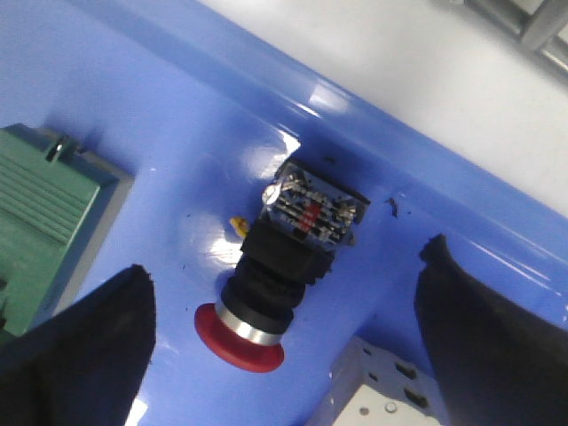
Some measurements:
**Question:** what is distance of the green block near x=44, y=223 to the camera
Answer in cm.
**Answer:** 16

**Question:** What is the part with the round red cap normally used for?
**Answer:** Pressing to switch or stop equipment.

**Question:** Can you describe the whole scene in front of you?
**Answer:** I'm looking down into a blue tray holding a few electrical-looking parts. A black part with a red cap lies in the middle, with a green block at the left and a white block with dark holes near the bottom. My two dark, blurry gripper fingers show at the lower left and right, and there's a pale surface beyond the tray's edge at the top right.

